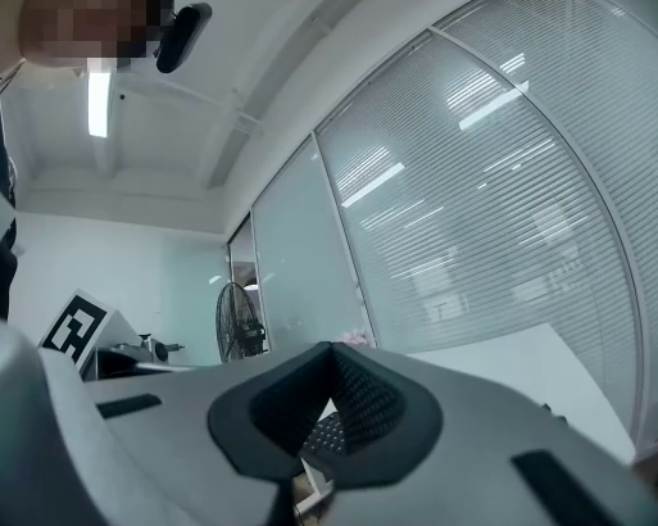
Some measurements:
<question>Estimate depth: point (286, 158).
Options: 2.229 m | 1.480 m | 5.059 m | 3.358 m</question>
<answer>1.480 m</answer>
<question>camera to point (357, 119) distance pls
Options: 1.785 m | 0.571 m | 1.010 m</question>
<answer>1.010 m</answer>
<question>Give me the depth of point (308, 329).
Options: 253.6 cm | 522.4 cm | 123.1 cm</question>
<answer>123.1 cm</answer>
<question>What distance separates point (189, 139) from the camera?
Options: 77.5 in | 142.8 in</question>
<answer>77.5 in</answer>
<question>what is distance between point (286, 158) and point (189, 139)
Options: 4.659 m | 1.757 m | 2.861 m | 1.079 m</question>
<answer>1.757 m</answer>
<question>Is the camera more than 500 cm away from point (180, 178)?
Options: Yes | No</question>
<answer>No</answer>
